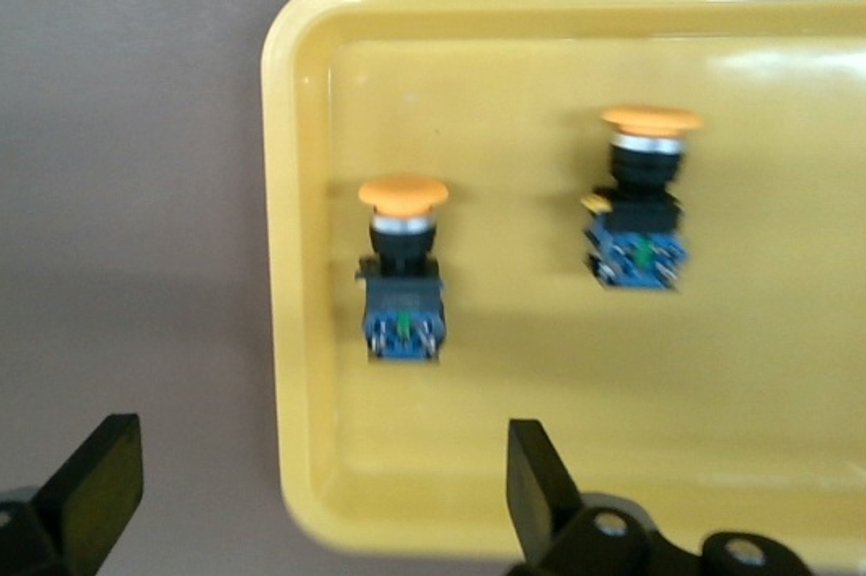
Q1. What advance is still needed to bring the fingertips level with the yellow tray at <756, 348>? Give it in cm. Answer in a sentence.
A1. Measured along the approach axis, the fingertips are short of the yellow tray at <756, 348> by 13.3 cm.

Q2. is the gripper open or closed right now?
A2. open

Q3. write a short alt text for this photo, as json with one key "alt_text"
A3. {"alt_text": "two push button switches with orange caps lying in a yellow tray, with black gripper fingers at the bottom edge"}

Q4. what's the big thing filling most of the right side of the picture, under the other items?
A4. a yellow tray

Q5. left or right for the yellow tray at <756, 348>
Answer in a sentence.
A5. Relative to the gripper, the yellow tray at <756, 348> is on the right.

